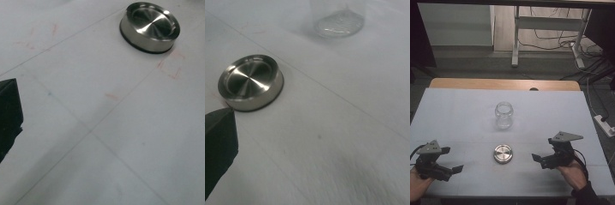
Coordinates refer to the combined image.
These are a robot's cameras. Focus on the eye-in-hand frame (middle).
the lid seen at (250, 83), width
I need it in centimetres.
~6.8 cm

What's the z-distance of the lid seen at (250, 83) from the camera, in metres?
~0.205 m

